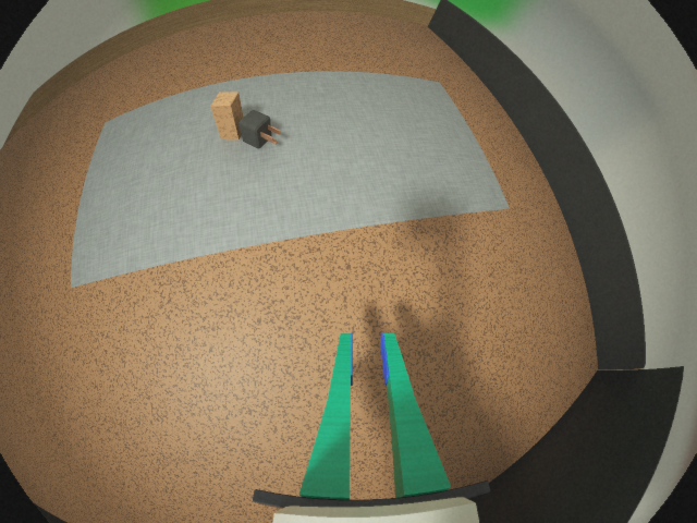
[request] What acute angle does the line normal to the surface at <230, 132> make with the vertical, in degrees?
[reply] 90 degrees
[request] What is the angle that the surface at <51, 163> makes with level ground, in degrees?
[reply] 0 degrees
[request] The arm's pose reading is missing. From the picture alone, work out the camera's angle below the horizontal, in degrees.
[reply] 72 degrees
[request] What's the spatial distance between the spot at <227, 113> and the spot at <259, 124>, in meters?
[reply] 0.040 m
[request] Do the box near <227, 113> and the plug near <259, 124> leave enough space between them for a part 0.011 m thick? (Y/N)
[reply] N
